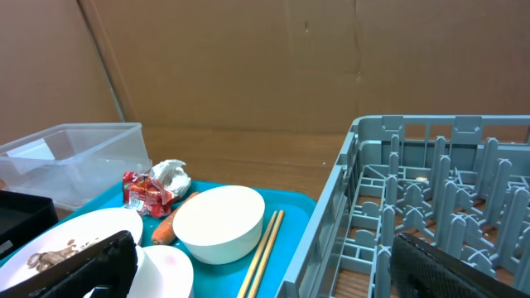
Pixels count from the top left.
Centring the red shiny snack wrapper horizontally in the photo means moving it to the right.
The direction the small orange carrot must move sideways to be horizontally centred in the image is right.
